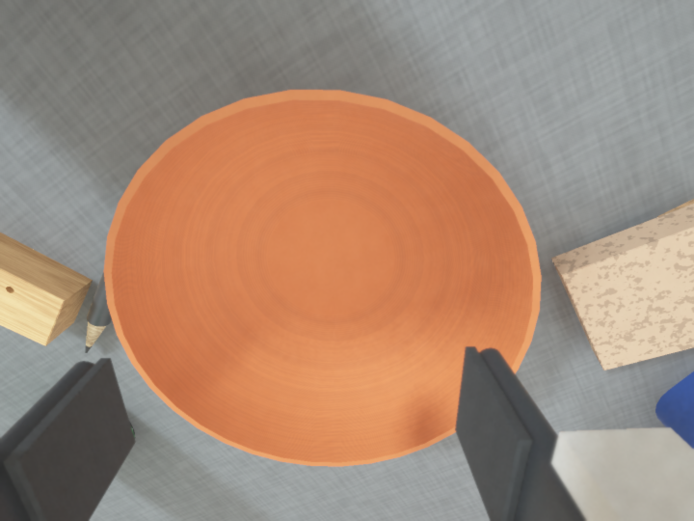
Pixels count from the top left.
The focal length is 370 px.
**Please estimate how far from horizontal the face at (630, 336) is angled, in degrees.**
10°

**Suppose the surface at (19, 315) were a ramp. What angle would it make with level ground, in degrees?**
0°

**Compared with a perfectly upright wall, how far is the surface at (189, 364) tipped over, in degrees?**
21°

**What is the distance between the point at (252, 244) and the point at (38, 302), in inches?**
5 inches

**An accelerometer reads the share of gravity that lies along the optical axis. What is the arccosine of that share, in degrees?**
25°

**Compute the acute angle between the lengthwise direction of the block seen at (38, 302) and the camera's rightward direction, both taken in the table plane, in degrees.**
34°

